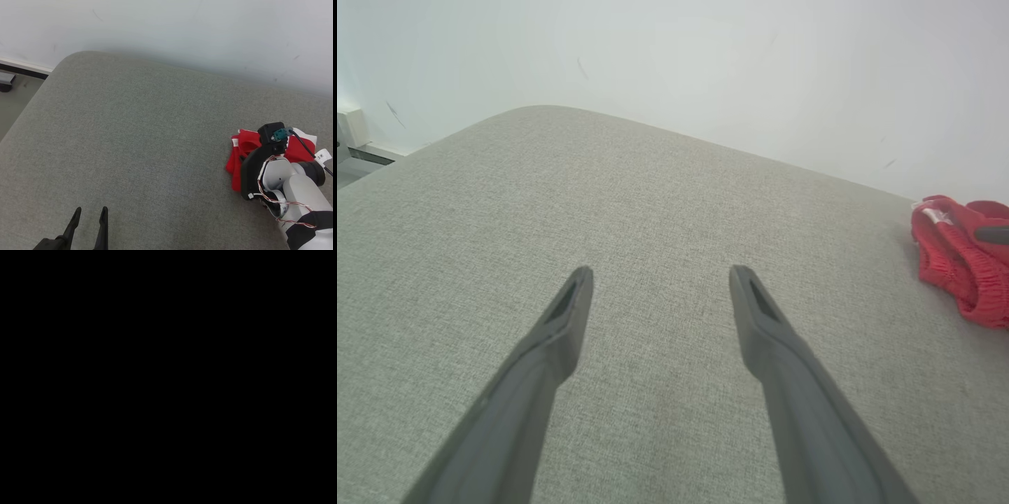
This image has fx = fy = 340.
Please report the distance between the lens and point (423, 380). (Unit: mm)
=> 170 mm
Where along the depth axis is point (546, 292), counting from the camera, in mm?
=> 218 mm
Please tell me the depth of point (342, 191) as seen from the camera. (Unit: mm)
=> 272 mm
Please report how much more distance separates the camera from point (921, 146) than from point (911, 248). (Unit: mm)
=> 268 mm
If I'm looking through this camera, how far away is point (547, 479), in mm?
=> 153 mm
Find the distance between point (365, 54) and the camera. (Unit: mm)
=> 673 mm
